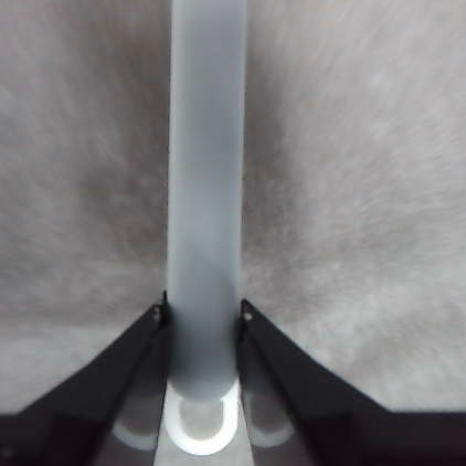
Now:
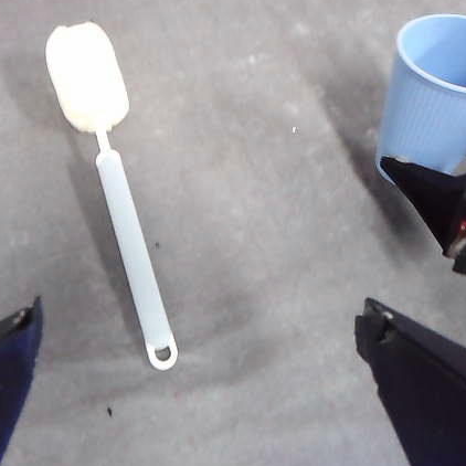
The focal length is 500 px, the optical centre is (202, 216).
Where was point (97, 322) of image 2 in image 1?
[120, 261]
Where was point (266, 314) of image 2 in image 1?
[408, 277]
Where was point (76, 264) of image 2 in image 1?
[93, 154]
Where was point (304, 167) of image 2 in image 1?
out of view
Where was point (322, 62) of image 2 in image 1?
out of view
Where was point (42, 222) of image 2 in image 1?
[39, 71]
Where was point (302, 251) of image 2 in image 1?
out of view
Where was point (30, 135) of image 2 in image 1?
out of view
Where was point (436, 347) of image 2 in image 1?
on the gripper
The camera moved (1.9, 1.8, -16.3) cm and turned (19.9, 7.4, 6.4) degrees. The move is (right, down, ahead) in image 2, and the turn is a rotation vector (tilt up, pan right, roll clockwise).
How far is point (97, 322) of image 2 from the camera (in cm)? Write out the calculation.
Match in image 1: (120, 261)
Lens distortion: small
Corrected for the turn = (120, 261) rotated by (-19.9, -7.4, -6.4) degrees = (56, 469)
Shift in y = 469 - 322 = 147 px
Pixels from centre = 469 - 216 = 253 px
Depth = (focal length × move down - pixels from centre × move ahead) / shift = (500 × 1.8 - 253 × (-16.3)) / 147 = (900 - (-4123.9)) / 147 = 5023.9 / 147 = 34.2 cm
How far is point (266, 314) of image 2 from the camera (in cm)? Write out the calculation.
Match in image 1: (408, 277)
Lens distortion: small
Corrected for the turn = (408, 277) rotated by (-19.9, -7.4, -6.4) degrees = (368, 439)
Shift in y = 439 - 314 = 125 px
Pixels from centre = 439 - 216 = 223 px
Depth = (focal length × move down - pixels from centre × move ahead) / shift = (500 × 1.8 - 223 × (-16.3)) / 125 = (900 - (-3634.9)) / 125 = 4534.9 / 125 = 36.3 cm
